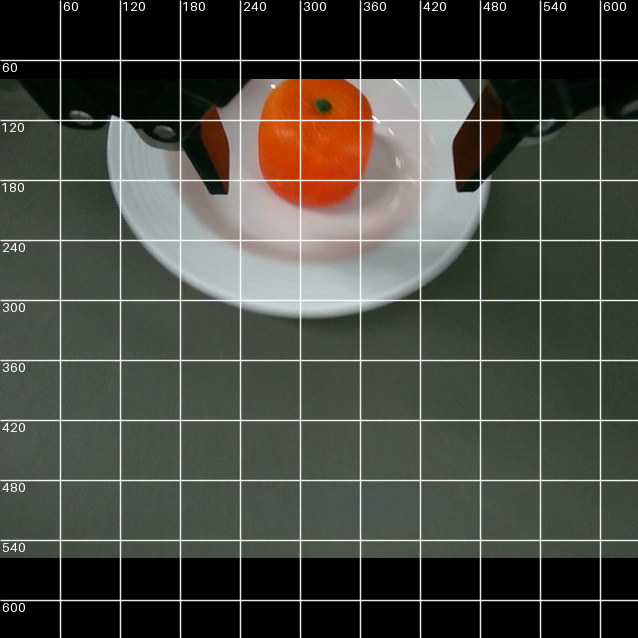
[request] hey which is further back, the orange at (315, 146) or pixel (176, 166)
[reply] pixel (176, 166)
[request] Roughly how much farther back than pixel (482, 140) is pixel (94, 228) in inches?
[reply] ~4.1in
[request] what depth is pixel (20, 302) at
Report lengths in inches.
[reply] ~8.3in
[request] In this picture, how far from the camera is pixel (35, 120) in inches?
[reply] ~9.7in
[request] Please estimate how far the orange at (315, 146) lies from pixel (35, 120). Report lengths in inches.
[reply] ~7.6in
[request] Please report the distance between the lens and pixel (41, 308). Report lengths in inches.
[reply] ~8.3in
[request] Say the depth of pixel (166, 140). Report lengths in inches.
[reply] ~4.2in
